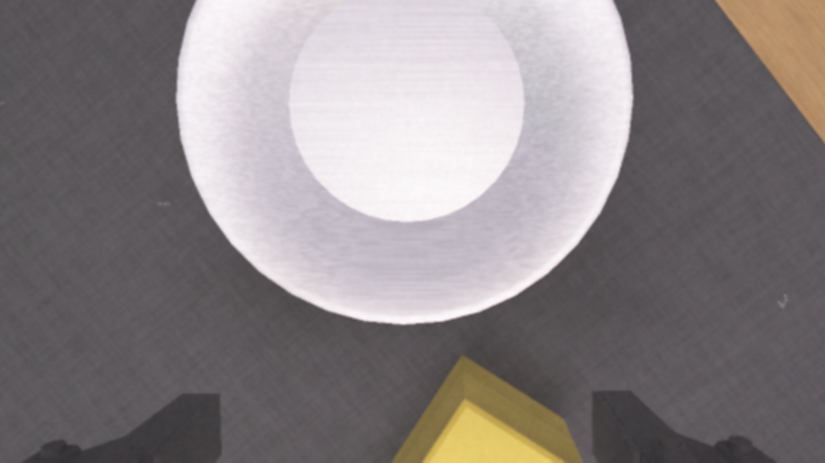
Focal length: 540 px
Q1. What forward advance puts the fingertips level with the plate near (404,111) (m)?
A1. about 0.05 metres

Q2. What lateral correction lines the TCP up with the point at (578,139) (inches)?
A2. 2 inches to the right

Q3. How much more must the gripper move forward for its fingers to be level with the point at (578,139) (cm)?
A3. about 4 centimetres

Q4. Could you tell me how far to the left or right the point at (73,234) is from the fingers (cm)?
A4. 13 centimetres to the left

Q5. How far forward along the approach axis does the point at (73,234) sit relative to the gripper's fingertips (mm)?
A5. about 56 millimetres

